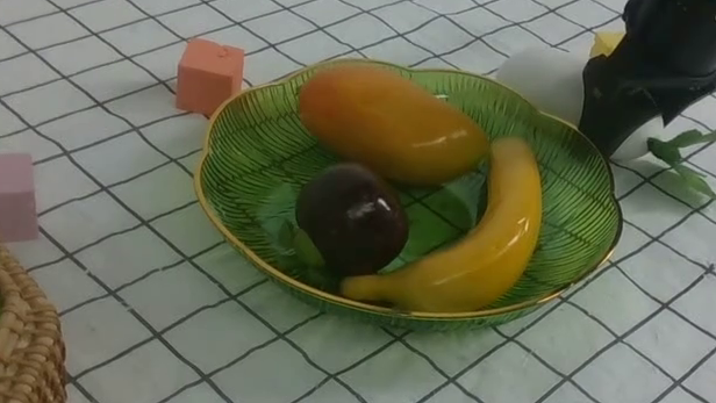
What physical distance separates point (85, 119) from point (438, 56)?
27.4 cm

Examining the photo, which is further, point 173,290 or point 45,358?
point 173,290

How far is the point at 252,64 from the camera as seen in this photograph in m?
0.775

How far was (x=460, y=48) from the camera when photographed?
2.732ft

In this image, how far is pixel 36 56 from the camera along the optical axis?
29.55 inches

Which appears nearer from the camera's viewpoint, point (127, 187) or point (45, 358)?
point (45, 358)

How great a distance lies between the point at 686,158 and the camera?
757mm

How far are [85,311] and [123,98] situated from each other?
0.204 meters

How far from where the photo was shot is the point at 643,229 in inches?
26.89

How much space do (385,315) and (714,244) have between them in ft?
0.856

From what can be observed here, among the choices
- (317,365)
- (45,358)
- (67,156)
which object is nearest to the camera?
(45,358)

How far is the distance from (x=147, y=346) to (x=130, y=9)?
0.352m

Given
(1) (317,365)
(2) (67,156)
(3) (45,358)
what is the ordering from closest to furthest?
1. (3) (45,358)
2. (1) (317,365)
3. (2) (67,156)

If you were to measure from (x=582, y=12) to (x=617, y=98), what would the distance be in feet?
0.896

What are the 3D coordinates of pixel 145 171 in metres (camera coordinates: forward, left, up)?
(0.661, 0.131, 0.018)

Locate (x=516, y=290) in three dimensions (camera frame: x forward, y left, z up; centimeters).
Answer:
(60.3, -9.2, -5.2)

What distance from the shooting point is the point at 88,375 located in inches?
20.95

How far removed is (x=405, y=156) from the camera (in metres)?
0.632

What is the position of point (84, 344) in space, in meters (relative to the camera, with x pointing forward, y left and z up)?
(0.549, 0.141, -0.074)

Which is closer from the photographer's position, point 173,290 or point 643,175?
point 173,290

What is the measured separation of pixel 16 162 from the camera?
1.960 ft

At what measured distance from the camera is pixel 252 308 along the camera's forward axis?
1.897ft

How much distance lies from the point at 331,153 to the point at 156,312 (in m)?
0.172
